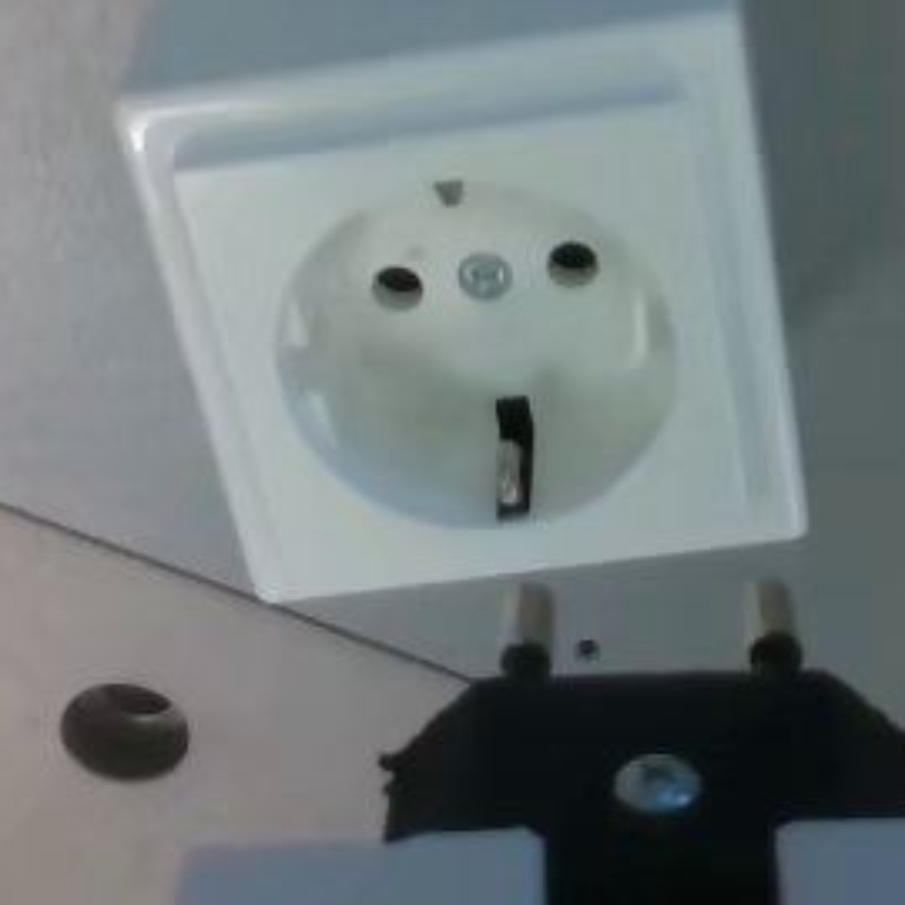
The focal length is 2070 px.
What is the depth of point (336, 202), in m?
0.196
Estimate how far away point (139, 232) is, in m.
0.250
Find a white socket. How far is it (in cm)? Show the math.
Pixel: (444, 149)
Endpoints: (166, 277), (761, 199)
Size in the image = √((761 − 166)² + (277 − 199)²) = 600 px
True size ≈ 5.8 cm
Distance = focal length × true size ÷ size in the image = 2070 × 5.8 ÷ 600 = 20.0 cm
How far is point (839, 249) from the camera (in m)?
0.251
